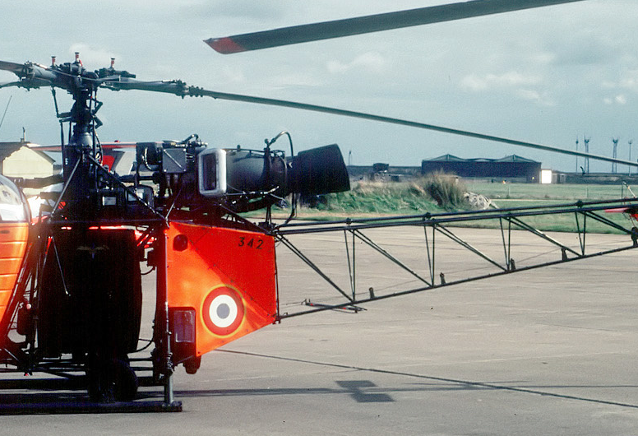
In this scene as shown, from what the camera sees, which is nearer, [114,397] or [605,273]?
[114,397]

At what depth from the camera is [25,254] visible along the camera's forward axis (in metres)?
9.04

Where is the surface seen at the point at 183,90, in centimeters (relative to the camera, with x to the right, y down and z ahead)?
(-108, -102, 872)

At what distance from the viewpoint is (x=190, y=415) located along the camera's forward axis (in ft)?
29.1

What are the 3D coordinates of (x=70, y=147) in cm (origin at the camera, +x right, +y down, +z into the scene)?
(-207, -58, 901)

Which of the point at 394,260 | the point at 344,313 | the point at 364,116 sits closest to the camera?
the point at 364,116

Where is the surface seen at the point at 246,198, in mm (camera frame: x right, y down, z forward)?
(-650, -172, 9724)

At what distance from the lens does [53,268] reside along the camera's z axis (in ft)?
30.1

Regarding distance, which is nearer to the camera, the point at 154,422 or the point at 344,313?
the point at 154,422

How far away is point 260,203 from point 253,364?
2.84m

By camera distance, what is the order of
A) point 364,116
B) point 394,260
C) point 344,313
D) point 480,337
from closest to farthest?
point 364,116
point 394,260
point 480,337
point 344,313

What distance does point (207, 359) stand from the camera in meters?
12.3

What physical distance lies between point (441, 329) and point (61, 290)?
690 cm

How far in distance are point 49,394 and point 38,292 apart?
1078 millimetres

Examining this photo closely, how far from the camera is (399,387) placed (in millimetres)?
10239

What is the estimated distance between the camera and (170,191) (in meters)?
9.55

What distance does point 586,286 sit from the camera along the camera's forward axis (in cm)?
2138

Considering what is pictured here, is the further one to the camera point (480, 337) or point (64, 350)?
point (480, 337)

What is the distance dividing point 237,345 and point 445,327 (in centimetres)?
319

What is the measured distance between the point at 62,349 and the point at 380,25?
4.49 m

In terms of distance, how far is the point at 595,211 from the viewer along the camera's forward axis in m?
11.2

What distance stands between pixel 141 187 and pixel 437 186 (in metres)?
62.6

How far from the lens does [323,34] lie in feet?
20.7
